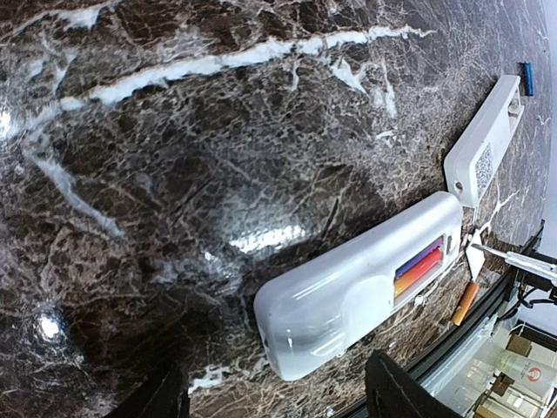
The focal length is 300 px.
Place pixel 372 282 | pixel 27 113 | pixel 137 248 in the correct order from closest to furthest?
pixel 27 113 < pixel 137 248 < pixel 372 282

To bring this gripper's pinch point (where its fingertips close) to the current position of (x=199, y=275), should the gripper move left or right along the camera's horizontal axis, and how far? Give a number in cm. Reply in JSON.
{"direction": "left", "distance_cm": 2.6}

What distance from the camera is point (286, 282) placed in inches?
3.99

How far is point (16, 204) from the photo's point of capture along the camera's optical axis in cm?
6.2

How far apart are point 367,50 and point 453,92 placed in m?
0.086

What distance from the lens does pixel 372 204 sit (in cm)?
13.2

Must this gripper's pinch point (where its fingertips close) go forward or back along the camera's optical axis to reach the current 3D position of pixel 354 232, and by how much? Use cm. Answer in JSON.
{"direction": "forward", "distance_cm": 3.8}

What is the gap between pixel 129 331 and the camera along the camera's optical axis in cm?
8.7

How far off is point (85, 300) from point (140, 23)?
0.085 meters

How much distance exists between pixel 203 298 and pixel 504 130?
0.223 m

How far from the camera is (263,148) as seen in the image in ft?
0.322

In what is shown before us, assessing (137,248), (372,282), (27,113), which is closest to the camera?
(27,113)

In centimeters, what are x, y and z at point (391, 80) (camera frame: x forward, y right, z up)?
(12.3, 5.6, 6.0)

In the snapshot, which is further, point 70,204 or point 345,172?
point 345,172

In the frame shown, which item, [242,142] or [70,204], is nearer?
[70,204]

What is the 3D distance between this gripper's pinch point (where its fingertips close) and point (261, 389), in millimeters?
46

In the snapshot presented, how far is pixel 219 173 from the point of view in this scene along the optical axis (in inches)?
3.65

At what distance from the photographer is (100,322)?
8.2cm

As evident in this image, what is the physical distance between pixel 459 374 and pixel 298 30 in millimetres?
457

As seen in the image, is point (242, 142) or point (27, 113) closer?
point (27, 113)

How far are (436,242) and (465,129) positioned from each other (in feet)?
0.308

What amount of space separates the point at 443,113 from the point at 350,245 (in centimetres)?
10.6

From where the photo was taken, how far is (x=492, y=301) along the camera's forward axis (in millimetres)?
322

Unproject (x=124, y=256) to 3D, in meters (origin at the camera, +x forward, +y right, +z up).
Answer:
(0.082, -0.044, -0.014)

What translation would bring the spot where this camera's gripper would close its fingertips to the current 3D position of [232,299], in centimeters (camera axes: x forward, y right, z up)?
(1.3, -1.6, 2.2)

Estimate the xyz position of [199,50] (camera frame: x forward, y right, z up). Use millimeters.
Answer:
(80, -21, 48)

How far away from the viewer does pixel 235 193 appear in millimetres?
97
